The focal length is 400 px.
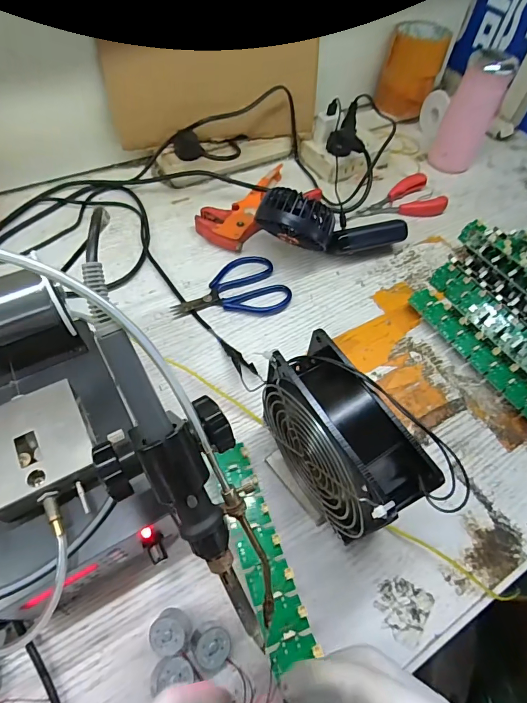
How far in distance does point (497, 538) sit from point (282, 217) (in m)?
0.348

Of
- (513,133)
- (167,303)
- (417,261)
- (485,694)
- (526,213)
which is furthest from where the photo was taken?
(485,694)

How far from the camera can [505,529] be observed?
1.060ft

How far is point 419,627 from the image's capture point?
28.4 centimetres

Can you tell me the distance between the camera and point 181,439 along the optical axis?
7.40 inches

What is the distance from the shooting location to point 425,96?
611 mm

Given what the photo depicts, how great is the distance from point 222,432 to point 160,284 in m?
0.276

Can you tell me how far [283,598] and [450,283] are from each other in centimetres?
36.3

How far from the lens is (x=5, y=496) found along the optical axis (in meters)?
0.227

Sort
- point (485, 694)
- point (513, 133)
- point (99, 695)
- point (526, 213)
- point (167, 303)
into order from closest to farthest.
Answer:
point (99, 695), point (167, 303), point (526, 213), point (513, 133), point (485, 694)

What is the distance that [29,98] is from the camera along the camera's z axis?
0.440 metres

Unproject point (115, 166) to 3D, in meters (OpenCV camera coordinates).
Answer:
(-0.205, -0.255, 0.551)

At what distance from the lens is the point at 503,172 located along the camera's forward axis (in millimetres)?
595

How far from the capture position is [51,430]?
0.823 feet

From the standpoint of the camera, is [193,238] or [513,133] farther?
[513,133]

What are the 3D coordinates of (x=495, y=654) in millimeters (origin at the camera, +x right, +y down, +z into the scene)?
(430, 562, 741)

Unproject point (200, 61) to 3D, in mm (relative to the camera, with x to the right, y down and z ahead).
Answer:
(-74, -339, 466)

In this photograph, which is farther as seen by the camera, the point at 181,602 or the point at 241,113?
the point at 241,113

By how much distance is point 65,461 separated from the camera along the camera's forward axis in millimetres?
241

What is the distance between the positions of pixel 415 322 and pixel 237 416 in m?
0.221

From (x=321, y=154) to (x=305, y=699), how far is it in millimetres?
569

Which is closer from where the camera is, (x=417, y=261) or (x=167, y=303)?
(x=167, y=303)

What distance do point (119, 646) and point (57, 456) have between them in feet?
0.454
